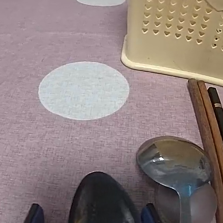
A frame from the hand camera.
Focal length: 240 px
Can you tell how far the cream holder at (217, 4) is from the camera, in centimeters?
15.1
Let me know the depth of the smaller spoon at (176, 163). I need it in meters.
0.138
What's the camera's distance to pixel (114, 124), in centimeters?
16.4
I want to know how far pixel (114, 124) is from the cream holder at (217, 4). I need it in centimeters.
11.7
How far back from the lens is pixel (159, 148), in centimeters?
14.7
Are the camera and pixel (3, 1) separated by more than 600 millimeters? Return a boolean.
false
